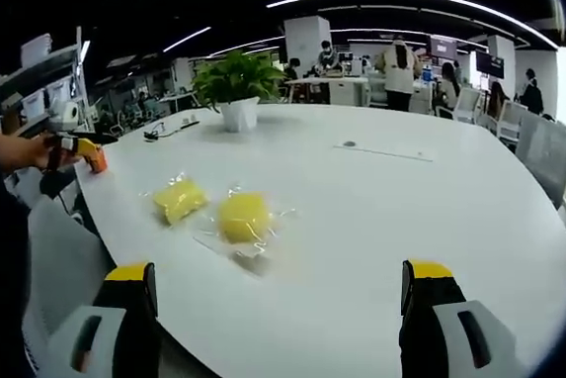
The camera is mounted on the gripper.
Between the potted plant seen at [225, 80] and the round yellow silicone block seen at [243, 214], the one that comes first in depth is the round yellow silicone block.
Measured across, the round yellow silicone block seen at [243, 214] comes to 3.0 inches.
